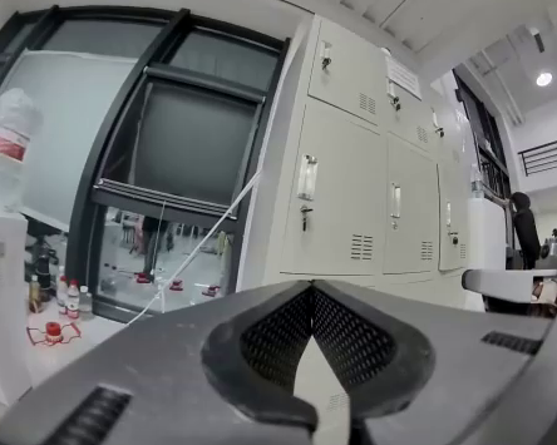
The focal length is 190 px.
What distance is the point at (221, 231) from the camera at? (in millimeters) 1136 mm
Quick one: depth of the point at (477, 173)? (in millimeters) 688 mm
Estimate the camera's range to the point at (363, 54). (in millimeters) 490 mm
